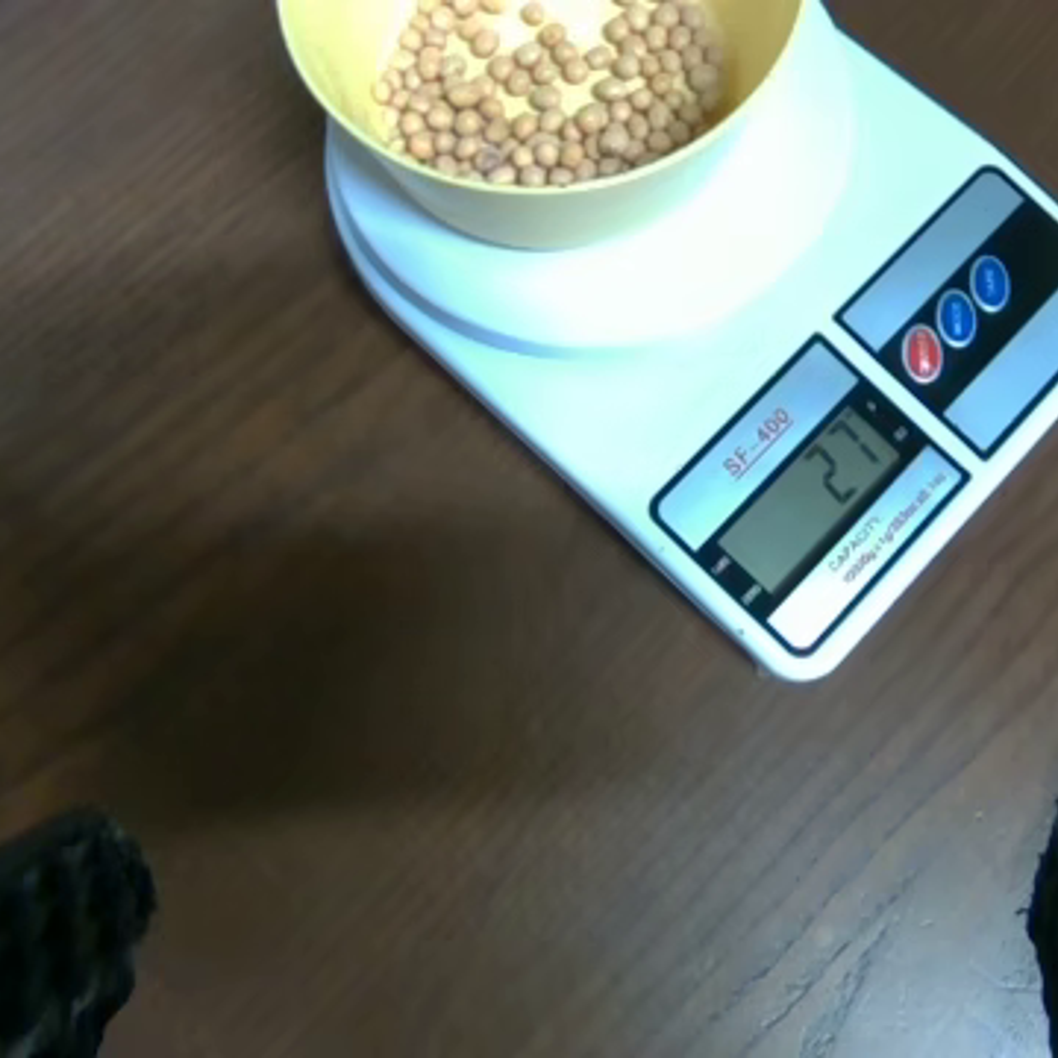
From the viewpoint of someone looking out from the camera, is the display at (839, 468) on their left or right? right
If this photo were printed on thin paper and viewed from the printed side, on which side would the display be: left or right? right
